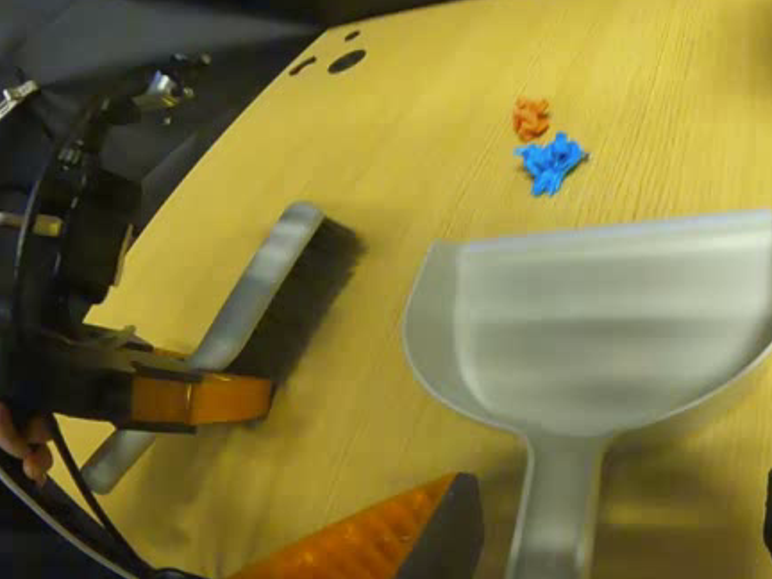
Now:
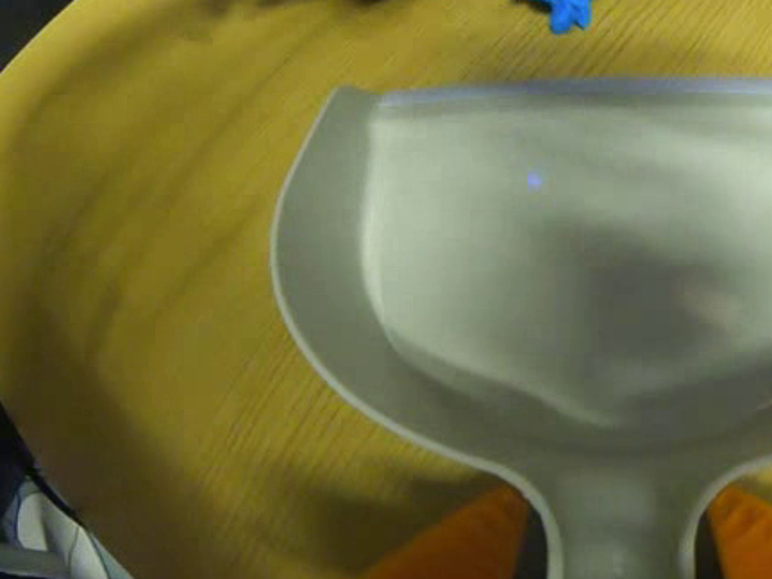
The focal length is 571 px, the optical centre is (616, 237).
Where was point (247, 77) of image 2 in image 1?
[360, 311]
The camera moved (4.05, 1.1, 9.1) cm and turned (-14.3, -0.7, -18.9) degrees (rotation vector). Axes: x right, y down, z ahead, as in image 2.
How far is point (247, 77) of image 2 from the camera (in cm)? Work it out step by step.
Same point in image 1: (360, 311)
Lens distortion: too large to triangulate
Estimated depth ≈ 24.6 cm
